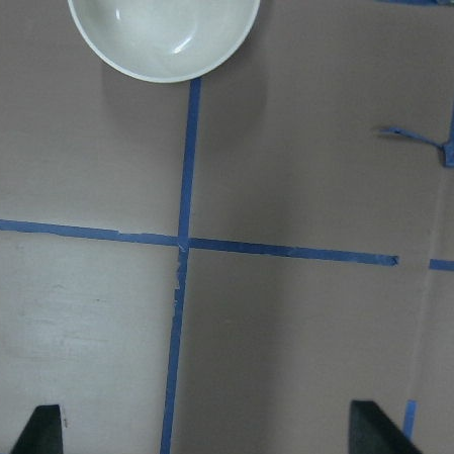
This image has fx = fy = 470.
how much further forward from the gripper tips to the bowl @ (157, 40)
(A) 112.5 inches (B) 24.5 inches (C) 11.4 inches (D) 52.5 inches
Answer:
(C)
Where's the bowl relative to the claw, left or right?
(A) left (B) right
Answer:
(A)
Quick one: in the hand's frame, is the bowl up or down from the tool line, and how far?
(A) 8.3 inches down (B) 8.3 inches up
Answer:
(B)
